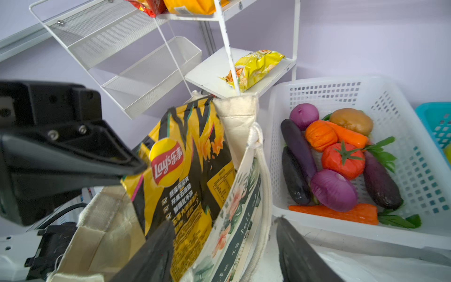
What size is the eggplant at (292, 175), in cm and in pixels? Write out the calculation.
True size ≈ 12.4 cm
Opposite edges: (282, 152), (305, 205)
Apparent size = √((305 − 282)² + (205 − 152)²) = 58 px
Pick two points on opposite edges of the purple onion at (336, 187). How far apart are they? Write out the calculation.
True size ≈ 5.7 cm
Opposite edges: (323, 204), (344, 178)
Apparent size = √((344 − 323)² + (204 − 178)²) = 33 px
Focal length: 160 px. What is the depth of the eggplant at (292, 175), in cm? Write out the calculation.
Depth = focal length × true size / apparent size = 160 × 12.4 / 58 = 34.2 cm
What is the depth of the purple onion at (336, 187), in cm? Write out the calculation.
Depth = focal length × true size / apparent size = 160 × 5.7 / 33 = 27.6 cm
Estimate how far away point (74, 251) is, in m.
0.168
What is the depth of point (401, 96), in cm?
32.0
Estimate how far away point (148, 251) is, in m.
0.068
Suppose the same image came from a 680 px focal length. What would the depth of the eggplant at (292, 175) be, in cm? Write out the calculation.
Depth = focal length × true size / apparent size = 680 × 12.4 / 58 = 145.4 cm
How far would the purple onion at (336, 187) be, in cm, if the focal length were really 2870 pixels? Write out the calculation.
Depth = focal length × true size / apparent size = 2870 × 5.7 / 33 = 495.7 cm
